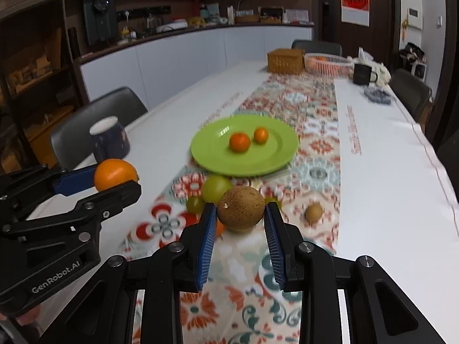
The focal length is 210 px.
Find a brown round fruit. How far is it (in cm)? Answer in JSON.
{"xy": [241, 207], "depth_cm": 11.1}
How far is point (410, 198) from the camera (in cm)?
27.3
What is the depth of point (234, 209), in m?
0.111
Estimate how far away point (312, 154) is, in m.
0.396
